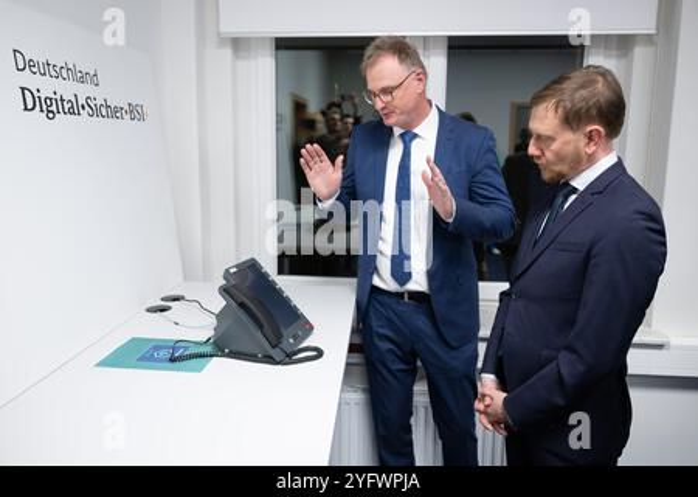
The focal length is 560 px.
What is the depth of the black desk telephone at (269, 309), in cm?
151.9
